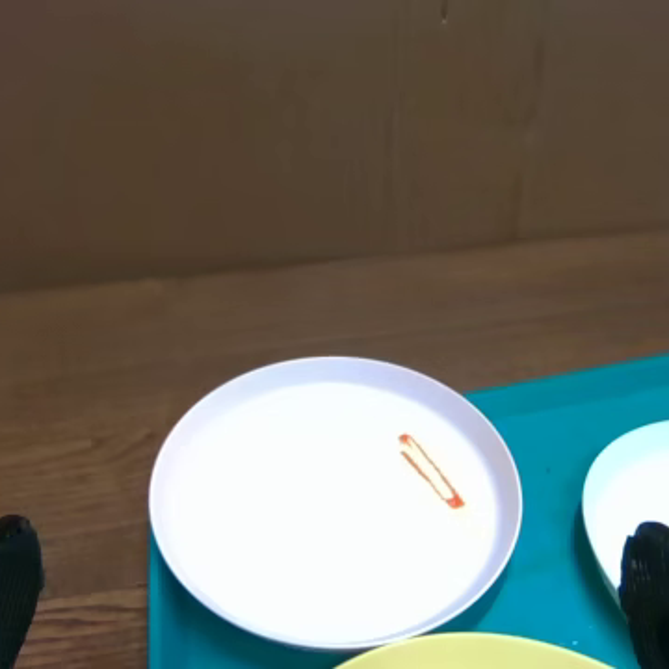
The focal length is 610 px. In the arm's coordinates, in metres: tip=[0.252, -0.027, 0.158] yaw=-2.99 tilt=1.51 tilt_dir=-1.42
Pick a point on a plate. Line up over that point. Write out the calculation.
Plate: at (335, 502)
Where the gripper would land: below the picture
Gap right in the picture ≈ -0.001 m
Gap up in the picture ≈ 0.171 m
Picture right, in the arm's axes = (cos(yaw), sin(yaw)) = (cos(-2.99), sin(-2.99)) = (-0.989, -0.151)
Picture up, in the arm's axes = (-sin(yaw), cos(yaw)) = (0.151, -0.989)
Move = gap right × picture right + gap up × picture up = -0.001 × (-0.989, -0.151) + 0.171 × (0.151, -0.989) = (0.027, -0.169) m
New position = tip + move = (0.252, -0.027) + (0.027, -0.169) = (0.279, -0.196) m
Distance to move = √(0.027² + (-0.169)²) = 0.171 m
Lined up before the move (within 0.02 m)? 0.171 ≥ 0.02, so no
